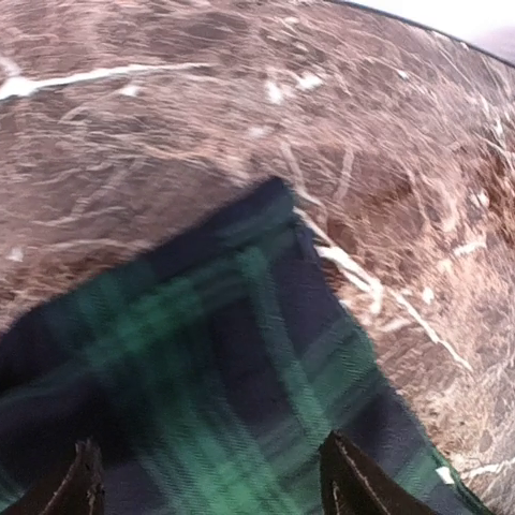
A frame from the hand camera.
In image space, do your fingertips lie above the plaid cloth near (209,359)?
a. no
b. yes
a.
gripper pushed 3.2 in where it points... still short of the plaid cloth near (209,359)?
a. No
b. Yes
a.
